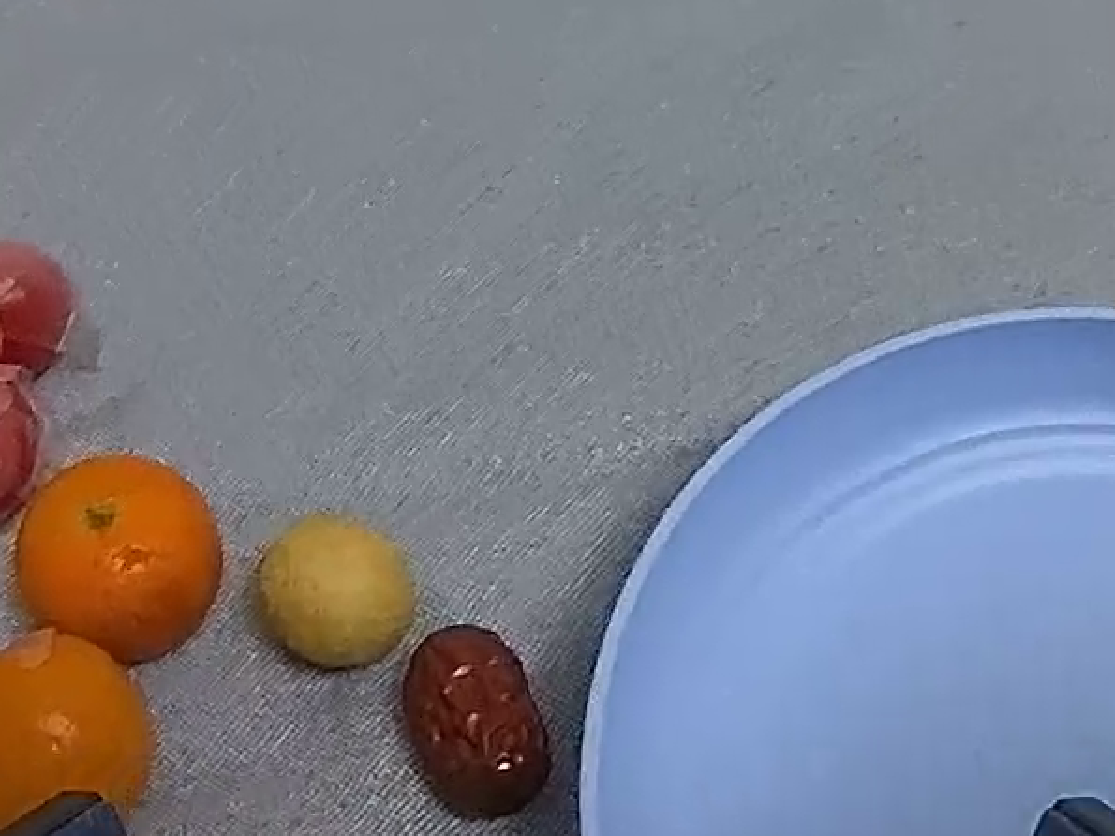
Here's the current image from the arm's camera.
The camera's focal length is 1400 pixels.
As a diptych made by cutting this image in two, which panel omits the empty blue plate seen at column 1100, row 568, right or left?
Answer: Left.
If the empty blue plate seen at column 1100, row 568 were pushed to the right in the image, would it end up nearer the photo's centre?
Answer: No.
